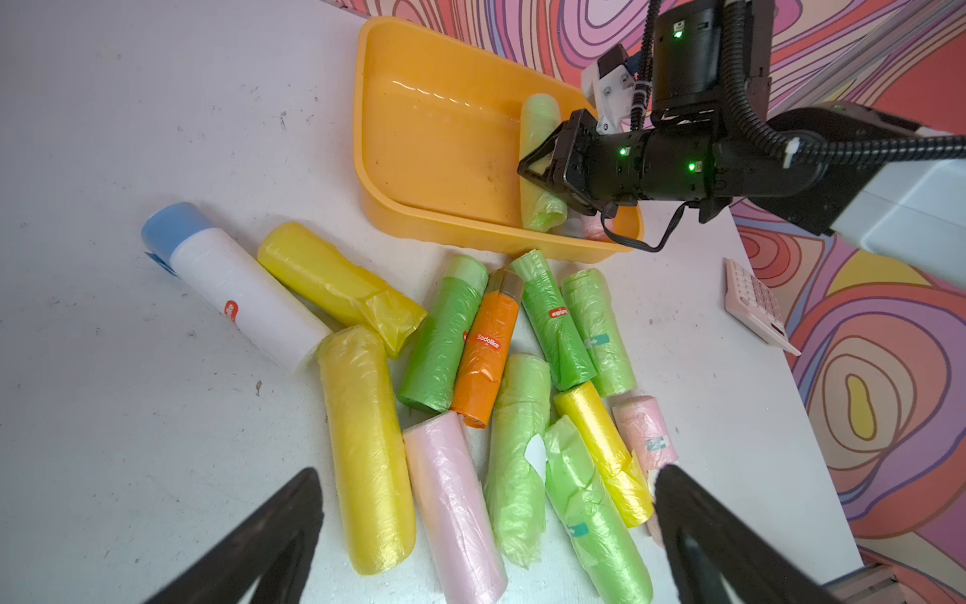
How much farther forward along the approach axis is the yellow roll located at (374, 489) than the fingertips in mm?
approximately 93 millimetres
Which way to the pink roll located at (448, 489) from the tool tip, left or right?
left
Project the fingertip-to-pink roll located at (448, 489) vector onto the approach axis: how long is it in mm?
approximately 105 millimetres
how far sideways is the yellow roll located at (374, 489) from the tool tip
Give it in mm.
78 millimetres left
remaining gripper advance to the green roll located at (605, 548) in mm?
approximately 106 millimetres
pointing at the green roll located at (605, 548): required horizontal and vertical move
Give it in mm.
105 millimetres right, 225 millimetres down
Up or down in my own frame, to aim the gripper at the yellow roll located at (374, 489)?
down
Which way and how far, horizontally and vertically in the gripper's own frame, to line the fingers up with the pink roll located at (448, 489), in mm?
28 millimetres left, 151 millimetres down
